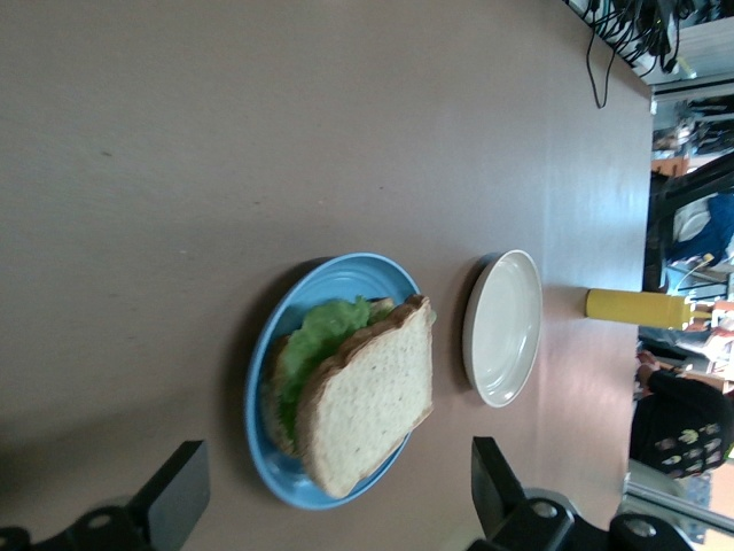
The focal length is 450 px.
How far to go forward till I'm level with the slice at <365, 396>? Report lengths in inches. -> 5.9 in
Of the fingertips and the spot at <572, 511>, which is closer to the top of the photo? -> the fingertips
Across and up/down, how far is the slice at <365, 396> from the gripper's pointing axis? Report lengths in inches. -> right by 0.2 in and down by 1.3 in
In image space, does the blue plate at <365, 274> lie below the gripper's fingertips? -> no
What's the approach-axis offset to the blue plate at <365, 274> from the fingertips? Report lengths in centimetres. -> 21.1 cm
